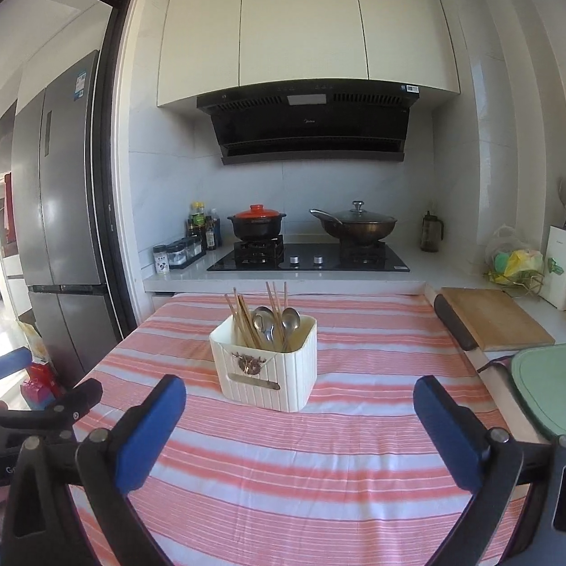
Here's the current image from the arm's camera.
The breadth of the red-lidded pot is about 20.2cm.
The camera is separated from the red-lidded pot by 107.4cm.
